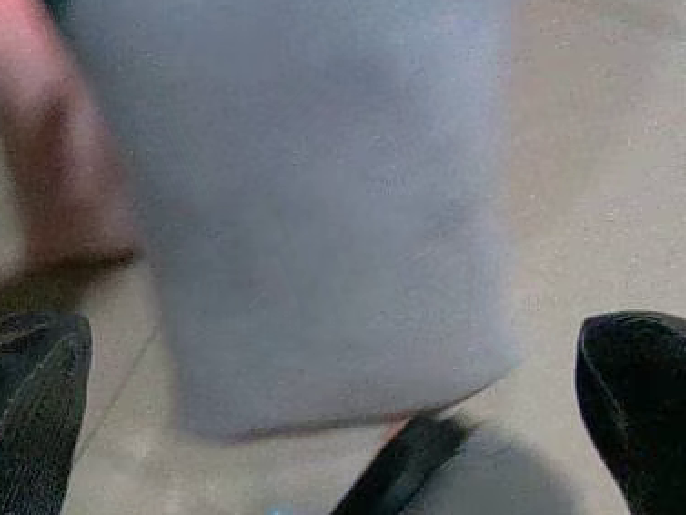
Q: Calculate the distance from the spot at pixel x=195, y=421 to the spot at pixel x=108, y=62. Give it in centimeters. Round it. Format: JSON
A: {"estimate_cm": 26}
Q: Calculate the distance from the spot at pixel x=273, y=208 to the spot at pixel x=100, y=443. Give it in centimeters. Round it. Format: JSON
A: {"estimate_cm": 30}
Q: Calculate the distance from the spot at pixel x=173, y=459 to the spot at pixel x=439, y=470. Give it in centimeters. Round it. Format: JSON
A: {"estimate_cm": 37}
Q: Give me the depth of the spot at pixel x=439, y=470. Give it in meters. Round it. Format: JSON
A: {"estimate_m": 0.25}
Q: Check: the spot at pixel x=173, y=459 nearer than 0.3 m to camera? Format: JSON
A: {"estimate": false}
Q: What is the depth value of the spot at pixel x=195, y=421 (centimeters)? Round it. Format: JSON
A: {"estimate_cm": 51}
